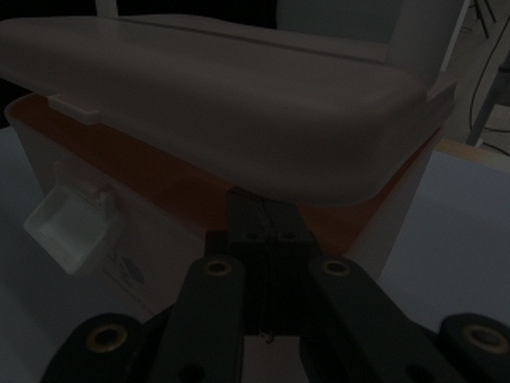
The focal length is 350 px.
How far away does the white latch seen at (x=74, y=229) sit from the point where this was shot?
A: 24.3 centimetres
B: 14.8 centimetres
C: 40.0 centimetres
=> B
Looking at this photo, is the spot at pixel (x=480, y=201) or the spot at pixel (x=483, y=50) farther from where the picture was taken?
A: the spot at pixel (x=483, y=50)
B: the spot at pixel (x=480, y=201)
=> A
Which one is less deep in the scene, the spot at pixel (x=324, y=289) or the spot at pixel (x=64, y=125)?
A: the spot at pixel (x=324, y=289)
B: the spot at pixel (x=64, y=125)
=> A
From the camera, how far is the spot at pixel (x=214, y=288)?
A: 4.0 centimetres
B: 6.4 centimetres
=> B
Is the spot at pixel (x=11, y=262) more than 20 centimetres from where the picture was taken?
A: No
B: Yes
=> B
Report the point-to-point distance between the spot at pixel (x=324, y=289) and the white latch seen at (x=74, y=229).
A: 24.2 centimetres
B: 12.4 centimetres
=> B
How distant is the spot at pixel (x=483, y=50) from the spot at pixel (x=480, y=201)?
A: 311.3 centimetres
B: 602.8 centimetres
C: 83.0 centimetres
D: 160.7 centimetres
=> A
